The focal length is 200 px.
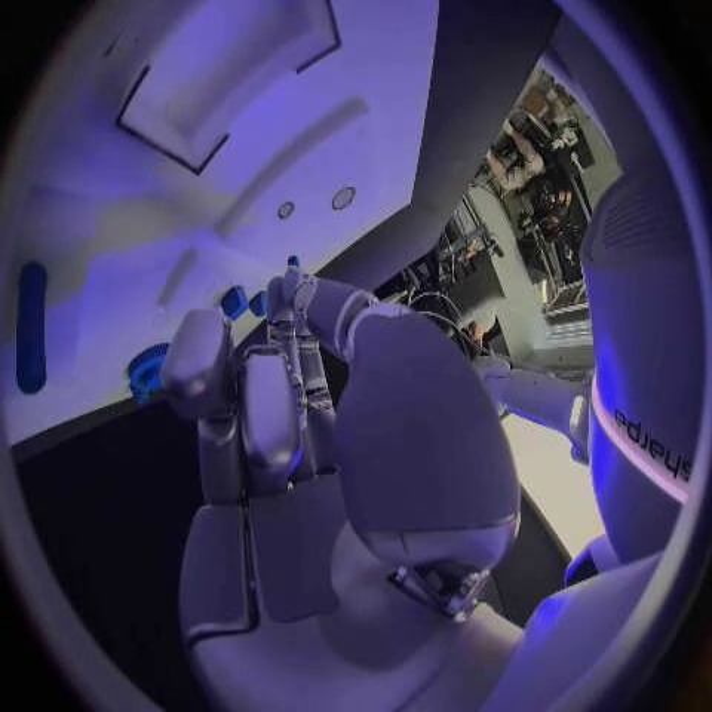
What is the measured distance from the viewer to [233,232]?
110 mm

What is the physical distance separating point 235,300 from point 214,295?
1.9 centimetres

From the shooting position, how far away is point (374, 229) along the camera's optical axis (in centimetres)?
24.6

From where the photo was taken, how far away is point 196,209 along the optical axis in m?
0.078

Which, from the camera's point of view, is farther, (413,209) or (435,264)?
(435,264)

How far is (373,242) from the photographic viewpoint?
11.17 inches

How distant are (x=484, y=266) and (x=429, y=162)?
1479mm

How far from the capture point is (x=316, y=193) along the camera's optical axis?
124 millimetres

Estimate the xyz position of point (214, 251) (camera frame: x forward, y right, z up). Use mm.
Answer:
(112, -95, 57)

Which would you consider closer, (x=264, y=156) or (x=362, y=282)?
(x=264, y=156)

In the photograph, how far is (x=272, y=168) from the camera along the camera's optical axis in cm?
8.7

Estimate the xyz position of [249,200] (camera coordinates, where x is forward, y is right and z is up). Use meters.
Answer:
(0.097, -0.061, 0.074)

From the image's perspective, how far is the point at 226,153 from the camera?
66 mm

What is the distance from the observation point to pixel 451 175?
0.213 metres

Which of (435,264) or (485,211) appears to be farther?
(485,211)

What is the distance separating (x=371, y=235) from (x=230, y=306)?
195mm

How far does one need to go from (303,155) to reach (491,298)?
1618mm
